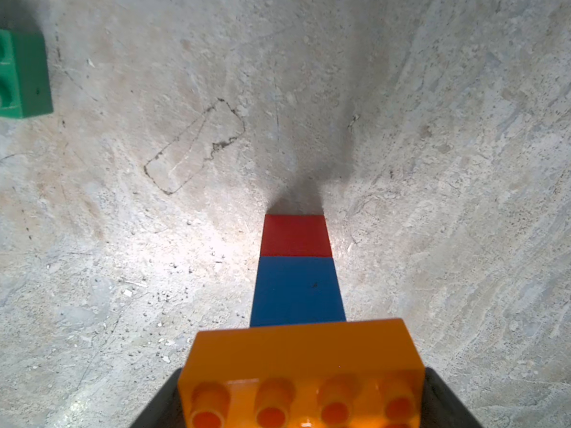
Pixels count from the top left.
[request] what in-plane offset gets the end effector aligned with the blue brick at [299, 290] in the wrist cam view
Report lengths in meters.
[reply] left: 0.001 meters; up: 0.004 meters
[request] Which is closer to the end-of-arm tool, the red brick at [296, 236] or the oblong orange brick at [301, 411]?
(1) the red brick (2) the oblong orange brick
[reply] 2
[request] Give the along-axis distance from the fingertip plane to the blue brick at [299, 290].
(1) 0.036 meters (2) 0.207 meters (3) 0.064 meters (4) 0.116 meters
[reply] 1
